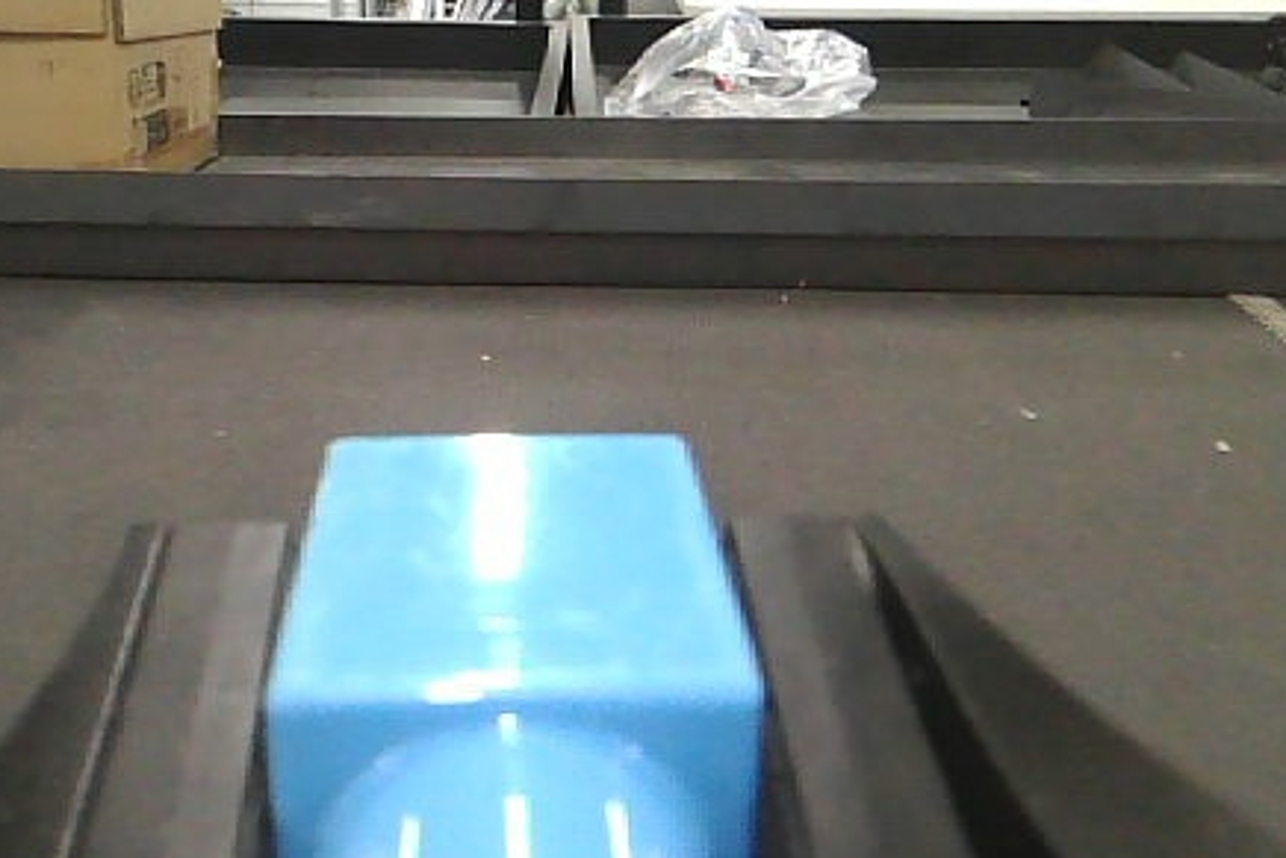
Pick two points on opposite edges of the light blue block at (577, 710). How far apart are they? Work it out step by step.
Actual span ≈ 2.8 cm
Endpoints: (266, 710), (762, 710)
Span in pixels = 762 - 266 = 496 px
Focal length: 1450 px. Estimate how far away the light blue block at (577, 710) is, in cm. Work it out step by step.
Distance = focal length × actual span / span in pixels = 1450 × 2.8 / 496 = 8.2 cm
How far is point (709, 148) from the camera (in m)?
1.176
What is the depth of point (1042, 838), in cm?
7.3
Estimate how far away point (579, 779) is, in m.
0.079
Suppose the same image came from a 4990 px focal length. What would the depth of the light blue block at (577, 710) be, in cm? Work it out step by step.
Distance = focal length × actual span / span in pixels = 4990 × 2.8 / 496 = 28.2 cm
